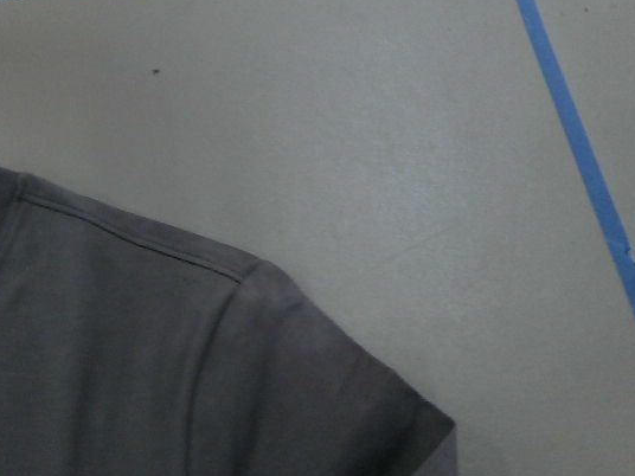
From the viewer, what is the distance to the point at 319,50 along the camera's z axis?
31.5 centimetres

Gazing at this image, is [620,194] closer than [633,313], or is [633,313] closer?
[633,313]

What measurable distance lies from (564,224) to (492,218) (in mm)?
33

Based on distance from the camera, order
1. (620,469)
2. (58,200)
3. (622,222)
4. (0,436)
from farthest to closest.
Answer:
(58,200)
(622,222)
(0,436)
(620,469)

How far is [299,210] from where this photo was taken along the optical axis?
27.1 cm

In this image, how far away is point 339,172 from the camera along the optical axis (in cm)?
27.9

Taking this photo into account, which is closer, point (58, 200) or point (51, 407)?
point (51, 407)

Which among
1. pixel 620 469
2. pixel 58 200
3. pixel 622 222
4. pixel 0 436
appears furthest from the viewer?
pixel 58 200

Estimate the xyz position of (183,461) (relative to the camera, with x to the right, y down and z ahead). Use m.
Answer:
(-0.055, 0.092, 0.223)

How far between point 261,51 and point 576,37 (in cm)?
17.7

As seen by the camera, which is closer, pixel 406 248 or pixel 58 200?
pixel 406 248

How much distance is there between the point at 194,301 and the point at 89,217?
73 millimetres

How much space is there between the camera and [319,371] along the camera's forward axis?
0.767 ft

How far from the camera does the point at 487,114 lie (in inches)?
11.35

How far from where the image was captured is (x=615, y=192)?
0.263 metres

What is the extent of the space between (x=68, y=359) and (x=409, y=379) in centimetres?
15.2

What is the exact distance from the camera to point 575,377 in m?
0.227

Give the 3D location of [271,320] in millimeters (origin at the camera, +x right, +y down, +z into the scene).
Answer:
(-20, 37, 242)

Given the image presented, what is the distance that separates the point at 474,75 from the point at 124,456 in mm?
255

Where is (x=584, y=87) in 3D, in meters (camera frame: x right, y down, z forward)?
(0.142, -0.080, 0.292)

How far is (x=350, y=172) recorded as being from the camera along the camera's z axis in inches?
10.96

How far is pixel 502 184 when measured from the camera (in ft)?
0.884

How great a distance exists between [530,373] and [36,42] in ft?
1.080
